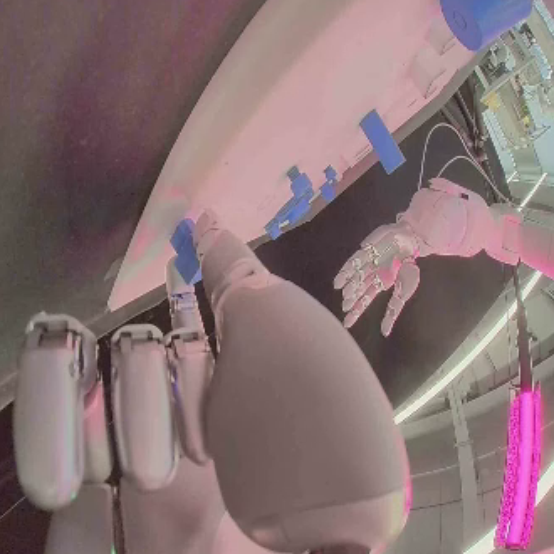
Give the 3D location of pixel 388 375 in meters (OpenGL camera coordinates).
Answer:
(0.673, -0.439, -1.217)

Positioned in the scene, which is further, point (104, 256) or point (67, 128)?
point (104, 256)

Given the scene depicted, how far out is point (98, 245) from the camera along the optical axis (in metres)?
0.09

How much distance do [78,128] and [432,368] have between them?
162.1 cm

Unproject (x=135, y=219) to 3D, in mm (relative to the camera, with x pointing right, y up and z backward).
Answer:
(-67, 24, -94)

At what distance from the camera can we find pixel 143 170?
74 mm

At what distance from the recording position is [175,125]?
0.225ft

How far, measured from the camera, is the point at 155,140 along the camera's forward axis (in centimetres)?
6.7

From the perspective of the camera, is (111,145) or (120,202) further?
(120,202)

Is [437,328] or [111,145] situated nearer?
[111,145]

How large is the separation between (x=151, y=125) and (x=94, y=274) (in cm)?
8.4

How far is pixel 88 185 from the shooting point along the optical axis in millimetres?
56

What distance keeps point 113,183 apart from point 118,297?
0.12 metres

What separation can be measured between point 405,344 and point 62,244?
1436 millimetres

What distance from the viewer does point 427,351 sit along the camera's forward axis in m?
1.19

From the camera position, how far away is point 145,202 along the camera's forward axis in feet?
0.30

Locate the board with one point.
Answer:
(346, 62)

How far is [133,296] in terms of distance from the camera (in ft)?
0.59
